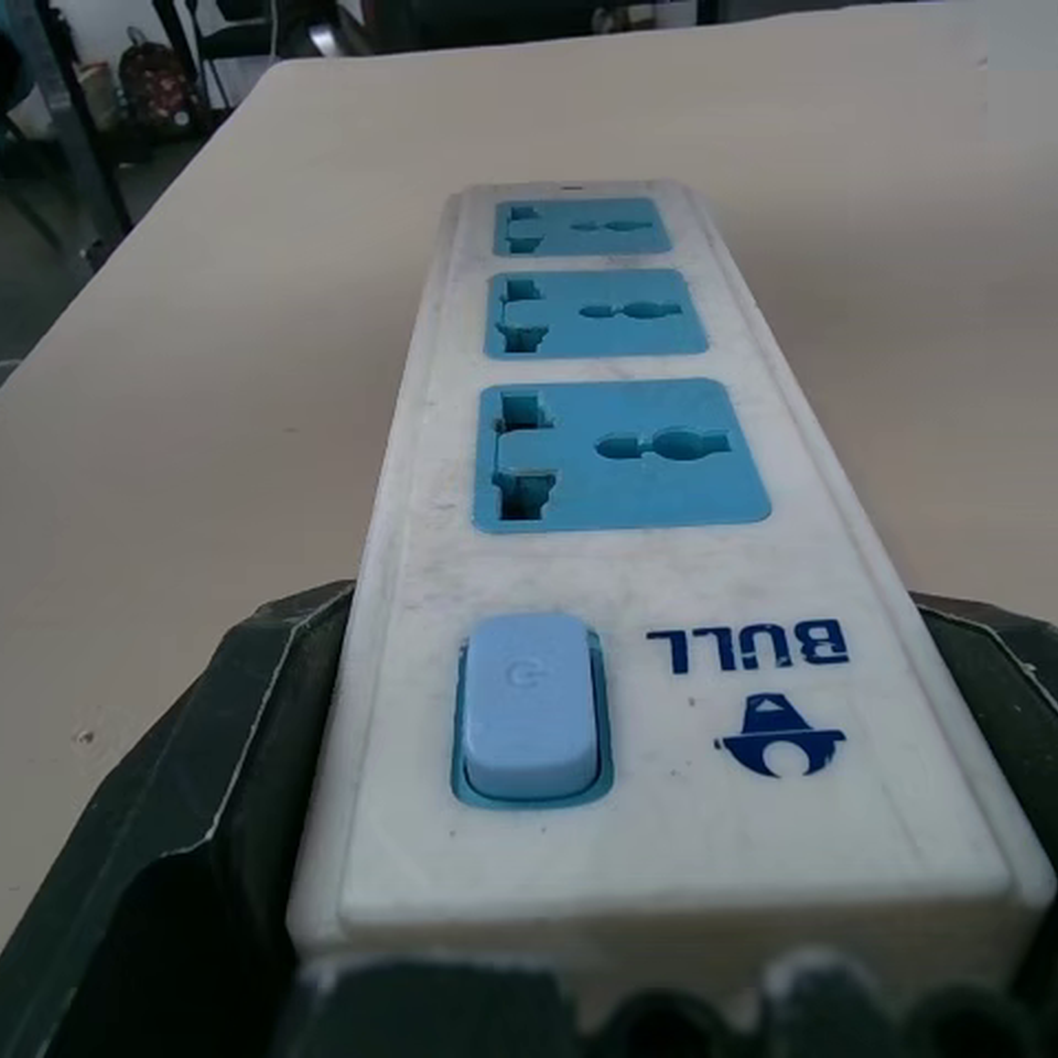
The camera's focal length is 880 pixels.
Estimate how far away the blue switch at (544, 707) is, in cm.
6.6
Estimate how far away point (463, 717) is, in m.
0.07
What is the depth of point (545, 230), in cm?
15.6
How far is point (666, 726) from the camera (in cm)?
6.9
